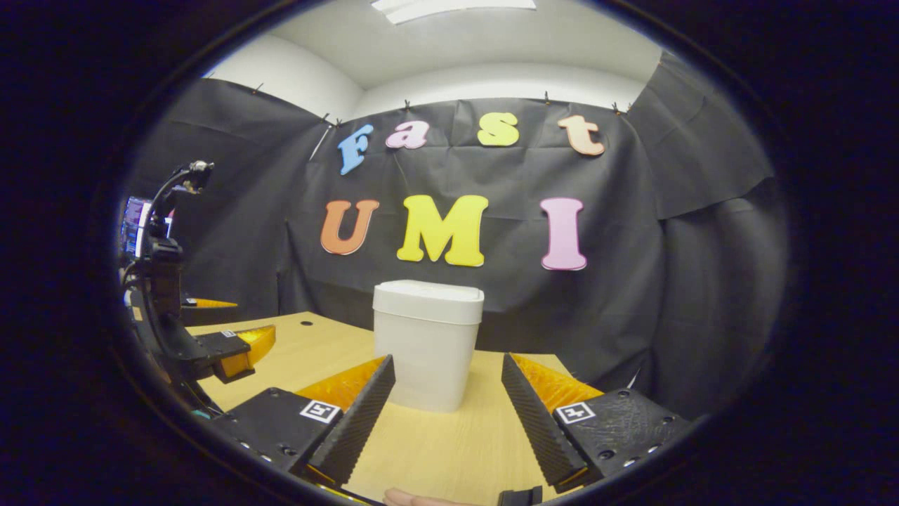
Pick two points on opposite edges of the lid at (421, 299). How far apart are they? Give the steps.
Real size ≈ 18.7 cm
Edge pixels: (373, 294), (482, 307)
Size in pixels = √((482 − 373)² + (307 − 294)²) = 110 px
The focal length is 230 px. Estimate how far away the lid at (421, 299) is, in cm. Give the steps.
Depth = focal length × real size ÷ size in pixels = 230 × 18.7 ÷ 110 = 39.1 cm
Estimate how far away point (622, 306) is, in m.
0.64
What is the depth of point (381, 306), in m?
0.37
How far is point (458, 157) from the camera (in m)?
0.87
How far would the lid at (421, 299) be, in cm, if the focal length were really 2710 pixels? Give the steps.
Depth = focal length × real size ÷ size in pixels = 2710 × 18.7 ÷ 110 = 460.7 cm
